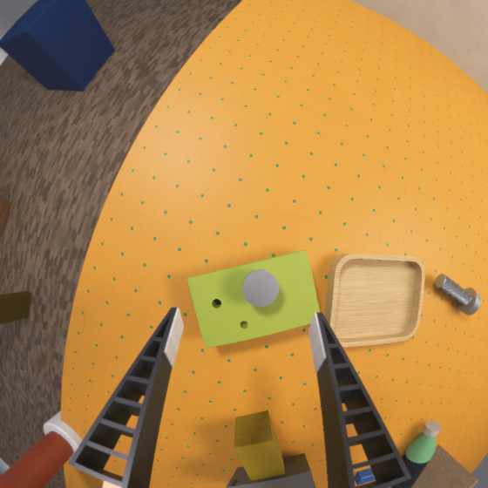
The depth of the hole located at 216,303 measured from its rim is 1.7 centimetres.
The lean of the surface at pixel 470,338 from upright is 90 deg.
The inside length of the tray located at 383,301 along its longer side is 11.9 centimetres.
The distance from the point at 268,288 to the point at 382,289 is 15.2 centimetres.
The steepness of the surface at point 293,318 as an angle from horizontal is 0 deg.
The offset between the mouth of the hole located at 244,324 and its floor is 0.6 centimetres.
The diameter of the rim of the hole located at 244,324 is 0.8 centimetres.
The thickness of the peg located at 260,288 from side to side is 3.1 centimetres.
